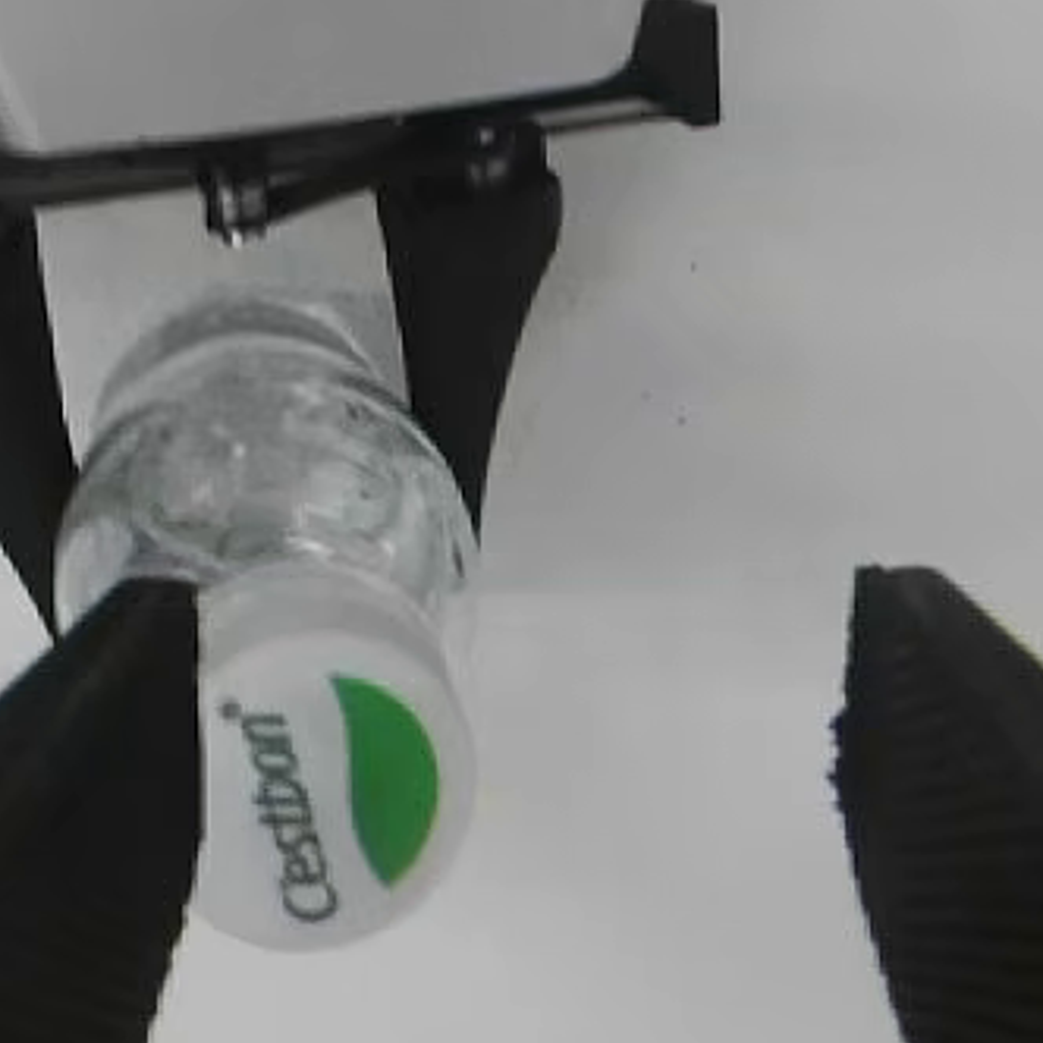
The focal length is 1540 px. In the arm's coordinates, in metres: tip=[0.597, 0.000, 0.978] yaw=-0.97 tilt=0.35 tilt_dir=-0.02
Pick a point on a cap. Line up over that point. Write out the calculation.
Cap: at (340, 802)
Spot straight below the gripper: (394, 488)
Offset right in the image ≈ -0.013 m
Offset up in the image ≈ -0.017 m
Image right, in the arm's axes = (cos(yaw), sin(yaw)) = (cos(-0.97), sin(-0.97)) = (0.565, -0.825)
Image up, in the arm's axes = (-sin(yaw), cos(yaw)) = (0.825, 0.565)
Move = offset right × image right + offset up × image up = -0.013 × (0.565, -0.825) + (-0.017) × (0.825, 0.565) = (-0.021, 0.001) m
New position = tip + move = (0.597, 0.000) + (-0.021, 0.001) = (0.576, 0.001) m
Length of the move = √((-0.021)² + 0.001²) = 0.021 m
Lined up before moving (within 0.02 m)? 0.021 ≥ 0.02, so no
